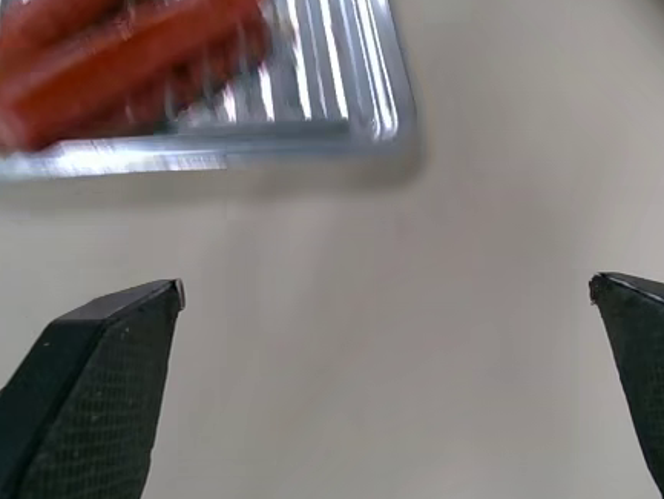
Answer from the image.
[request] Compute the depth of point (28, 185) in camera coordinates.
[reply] Roughly 0.178 m
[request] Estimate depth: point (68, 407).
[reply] Roughly 0.064 m
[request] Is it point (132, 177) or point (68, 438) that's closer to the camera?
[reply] Point (68, 438)
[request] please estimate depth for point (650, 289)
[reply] Roughly 0.085 m
